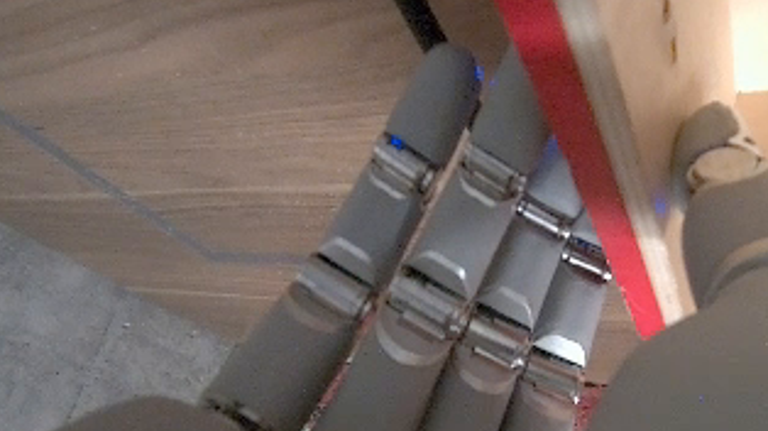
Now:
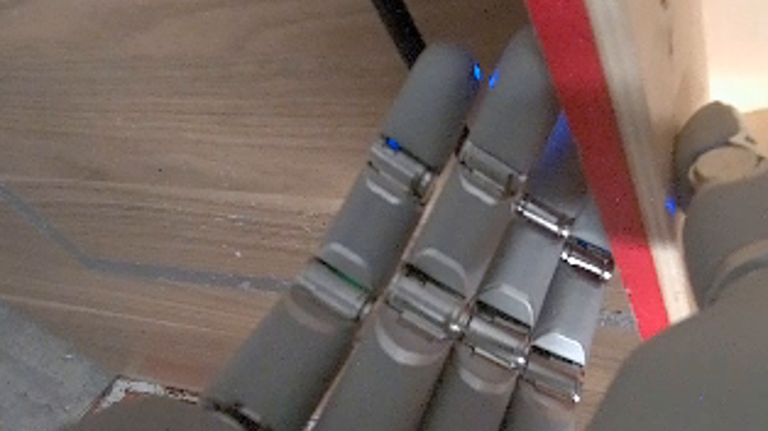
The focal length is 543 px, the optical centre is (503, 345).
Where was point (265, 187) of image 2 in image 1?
hidden
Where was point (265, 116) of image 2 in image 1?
[383, 114]
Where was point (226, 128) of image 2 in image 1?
[344, 129]
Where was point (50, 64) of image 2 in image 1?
[176, 92]
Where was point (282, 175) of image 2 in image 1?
hidden
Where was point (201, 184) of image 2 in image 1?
[318, 181]
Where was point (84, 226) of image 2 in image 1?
[207, 226]
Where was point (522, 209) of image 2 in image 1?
moved
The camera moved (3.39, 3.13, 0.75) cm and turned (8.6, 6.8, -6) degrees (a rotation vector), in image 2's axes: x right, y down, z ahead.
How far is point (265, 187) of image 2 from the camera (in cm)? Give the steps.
Same point in image 1: hidden, so can't triangulate
Estimated depth ≈ 30.8 cm
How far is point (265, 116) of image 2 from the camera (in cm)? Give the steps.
Same point in image 1: (383, 114)
Lens distortion: small, but non-square pixels can throw off triangulation
Estimated depth ≈ 26.3 cm
